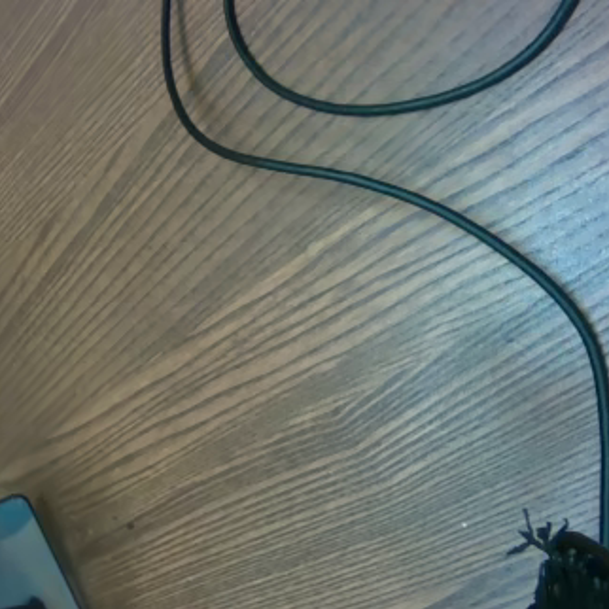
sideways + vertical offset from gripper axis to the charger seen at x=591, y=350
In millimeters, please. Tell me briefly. Move 128 mm to the right and 29 mm down.
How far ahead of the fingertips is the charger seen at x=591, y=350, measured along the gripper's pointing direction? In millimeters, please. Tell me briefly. Around 137 mm forward.
